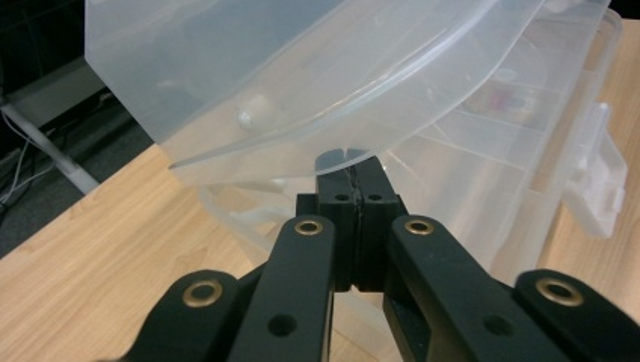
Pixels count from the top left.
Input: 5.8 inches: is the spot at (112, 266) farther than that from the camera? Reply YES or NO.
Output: YES
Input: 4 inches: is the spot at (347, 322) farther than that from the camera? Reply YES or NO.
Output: YES
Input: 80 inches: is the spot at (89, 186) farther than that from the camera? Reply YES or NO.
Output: NO
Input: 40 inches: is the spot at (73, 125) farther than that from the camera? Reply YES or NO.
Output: YES
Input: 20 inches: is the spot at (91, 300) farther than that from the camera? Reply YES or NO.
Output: NO
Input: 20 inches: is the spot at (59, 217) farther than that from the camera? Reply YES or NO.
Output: NO
